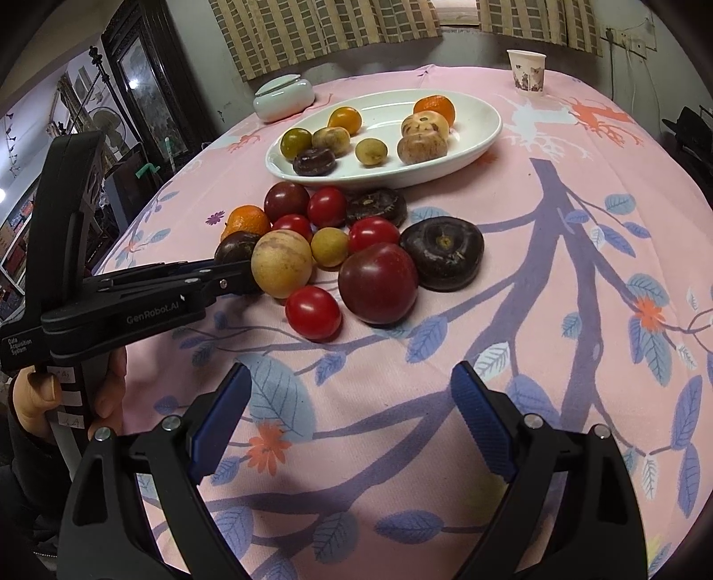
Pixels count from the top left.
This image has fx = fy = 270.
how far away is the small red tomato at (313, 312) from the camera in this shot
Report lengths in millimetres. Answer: Its depth is about 137 millimetres.
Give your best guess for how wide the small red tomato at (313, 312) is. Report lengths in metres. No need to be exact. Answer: Probably around 0.03 metres.
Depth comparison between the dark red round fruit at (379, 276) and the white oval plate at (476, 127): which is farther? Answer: The white oval plate is farther.
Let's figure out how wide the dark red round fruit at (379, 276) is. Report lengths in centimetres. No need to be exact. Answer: 4 centimetres or so.
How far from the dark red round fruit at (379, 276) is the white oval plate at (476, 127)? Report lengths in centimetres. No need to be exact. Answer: 23 centimetres
